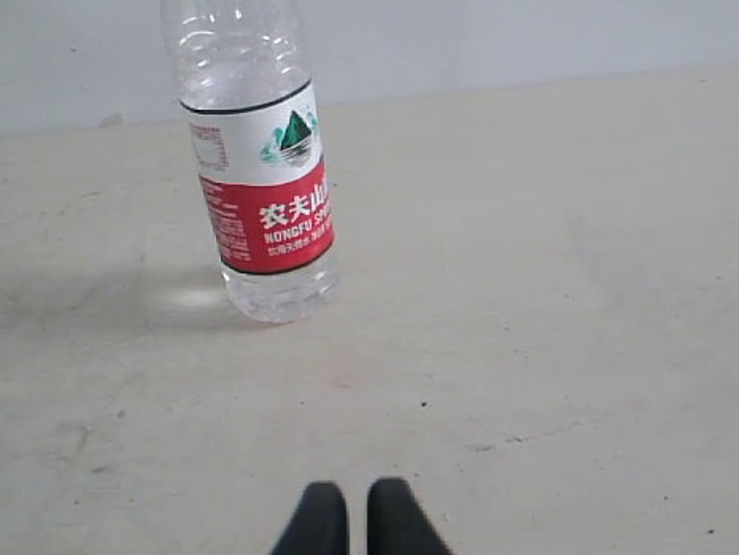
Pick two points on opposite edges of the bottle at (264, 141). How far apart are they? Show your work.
Physical size ≈ 6.1 cm
Endpoints: (196, 155), (320, 130)
Apparent size = √((320 - 196)² + (155 - 130)²) = 126 px
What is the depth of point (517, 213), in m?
0.501
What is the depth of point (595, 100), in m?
0.621
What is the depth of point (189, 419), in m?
0.384
